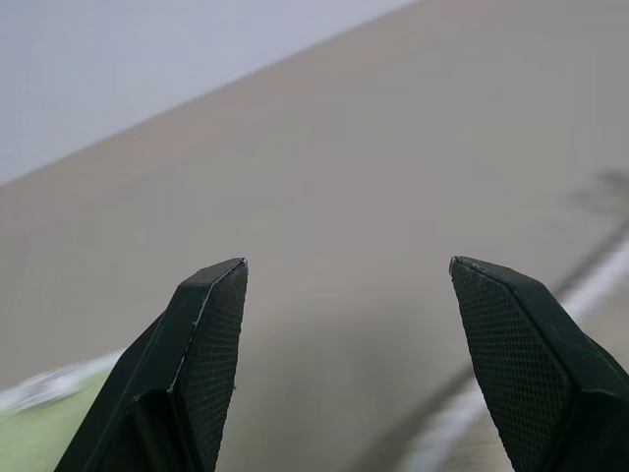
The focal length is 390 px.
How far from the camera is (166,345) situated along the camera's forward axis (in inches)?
2.53

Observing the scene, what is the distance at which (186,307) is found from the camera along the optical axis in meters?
0.071

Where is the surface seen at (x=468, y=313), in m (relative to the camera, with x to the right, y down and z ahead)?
(0.038, 0.019, 0.097)

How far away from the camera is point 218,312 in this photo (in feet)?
0.260

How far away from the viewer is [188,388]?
0.062m

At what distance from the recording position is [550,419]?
62mm

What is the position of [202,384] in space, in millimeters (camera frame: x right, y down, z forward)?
(-20, 26, 68)

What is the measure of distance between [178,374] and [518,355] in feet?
0.197

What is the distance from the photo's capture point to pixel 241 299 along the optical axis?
10.0 cm

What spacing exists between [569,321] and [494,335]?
1.6 centimetres

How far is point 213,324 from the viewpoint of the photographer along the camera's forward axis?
2.95 inches

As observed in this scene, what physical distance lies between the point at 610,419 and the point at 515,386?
0.017 m

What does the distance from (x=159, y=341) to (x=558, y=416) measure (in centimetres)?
6.6

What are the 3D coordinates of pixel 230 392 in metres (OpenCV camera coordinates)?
(-0.019, 0.035, 0.086)

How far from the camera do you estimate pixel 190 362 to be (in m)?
0.064

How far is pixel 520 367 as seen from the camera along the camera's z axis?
2.77 inches

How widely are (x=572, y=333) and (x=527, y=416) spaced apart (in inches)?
0.66
